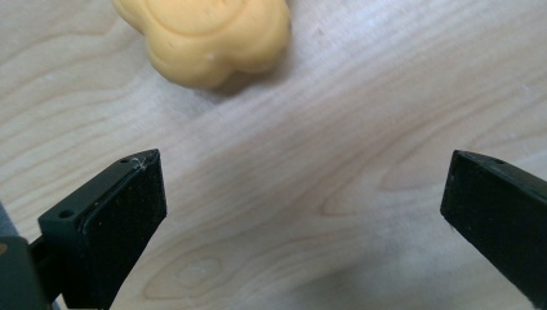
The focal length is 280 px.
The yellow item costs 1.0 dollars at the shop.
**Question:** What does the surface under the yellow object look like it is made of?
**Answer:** Wood

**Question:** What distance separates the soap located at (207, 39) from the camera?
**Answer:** About 0.089m.

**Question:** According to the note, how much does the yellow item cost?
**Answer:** 1.0 dollars

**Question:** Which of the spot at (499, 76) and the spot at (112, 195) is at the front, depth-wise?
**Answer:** The spot at (112, 195).

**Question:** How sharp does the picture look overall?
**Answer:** Slightly soft and blurry

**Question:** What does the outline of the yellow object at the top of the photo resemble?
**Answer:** Flower

